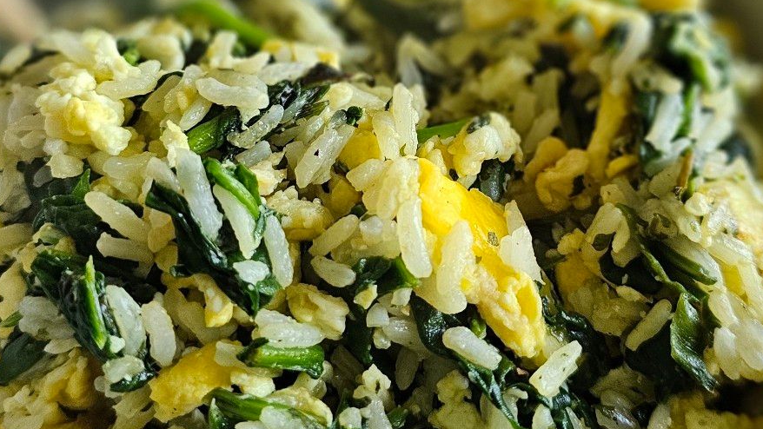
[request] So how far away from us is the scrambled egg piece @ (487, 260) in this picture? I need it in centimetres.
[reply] approximately 21.6 centimetres
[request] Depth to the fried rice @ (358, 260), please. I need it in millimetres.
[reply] approximately 215 millimetres
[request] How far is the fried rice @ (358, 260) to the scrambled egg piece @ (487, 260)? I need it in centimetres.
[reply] approximately 1.6 centimetres
